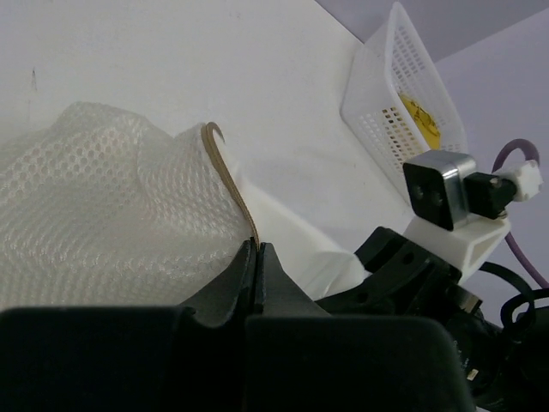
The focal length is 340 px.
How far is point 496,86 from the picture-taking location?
71.3 centimetres

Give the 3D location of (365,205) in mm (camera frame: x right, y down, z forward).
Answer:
(151, -4, 548)

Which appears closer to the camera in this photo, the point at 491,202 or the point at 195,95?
the point at 491,202

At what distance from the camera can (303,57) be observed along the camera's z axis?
19.92 inches

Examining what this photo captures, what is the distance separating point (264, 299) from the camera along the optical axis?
0.272 ft

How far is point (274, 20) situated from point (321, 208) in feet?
0.90

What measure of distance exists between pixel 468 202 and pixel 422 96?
0.61 m

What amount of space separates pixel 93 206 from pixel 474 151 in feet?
2.55

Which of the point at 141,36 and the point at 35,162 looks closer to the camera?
the point at 35,162

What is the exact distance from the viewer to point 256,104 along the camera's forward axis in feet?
1.31

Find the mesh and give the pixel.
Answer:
(95, 207)

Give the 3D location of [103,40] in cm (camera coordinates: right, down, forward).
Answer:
(-14.0, -13.8, 27.4)

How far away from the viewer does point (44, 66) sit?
0.24 m

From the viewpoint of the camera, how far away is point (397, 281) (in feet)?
0.57

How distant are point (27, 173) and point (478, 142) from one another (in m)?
0.81

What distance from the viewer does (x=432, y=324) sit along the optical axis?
3.3 centimetres

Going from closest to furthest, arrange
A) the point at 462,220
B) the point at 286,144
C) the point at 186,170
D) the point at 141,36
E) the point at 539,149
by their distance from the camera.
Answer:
the point at 186,170 < the point at 462,220 < the point at 141,36 < the point at 286,144 < the point at 539,149

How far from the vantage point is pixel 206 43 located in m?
0.36
